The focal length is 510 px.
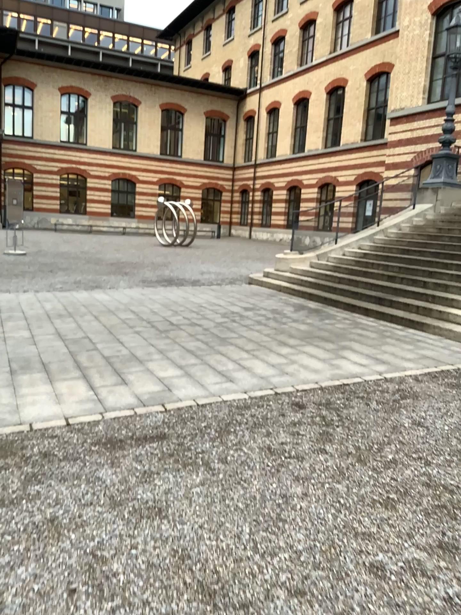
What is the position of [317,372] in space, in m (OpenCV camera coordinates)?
(0.85, 0.69, 4.97)

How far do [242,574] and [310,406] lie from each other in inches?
83.6

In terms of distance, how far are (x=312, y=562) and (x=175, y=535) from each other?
637mm

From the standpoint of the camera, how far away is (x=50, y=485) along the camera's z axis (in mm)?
2840

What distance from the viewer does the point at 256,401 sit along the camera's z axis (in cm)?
425

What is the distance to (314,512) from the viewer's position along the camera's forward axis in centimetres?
264

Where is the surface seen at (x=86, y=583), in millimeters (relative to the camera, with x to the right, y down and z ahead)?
(-576, 1138, 2068)

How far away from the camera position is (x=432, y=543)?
95.3 inches

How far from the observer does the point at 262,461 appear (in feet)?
10.5

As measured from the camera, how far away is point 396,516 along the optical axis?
2.63m

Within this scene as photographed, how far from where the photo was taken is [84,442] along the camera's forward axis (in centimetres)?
340

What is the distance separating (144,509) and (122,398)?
5.23 ft

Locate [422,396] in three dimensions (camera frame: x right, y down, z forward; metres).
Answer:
(1.66, 0.82, 4.43)

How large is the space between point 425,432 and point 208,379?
1878mm

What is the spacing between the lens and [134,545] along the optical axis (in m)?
2.33

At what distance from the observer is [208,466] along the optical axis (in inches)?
122
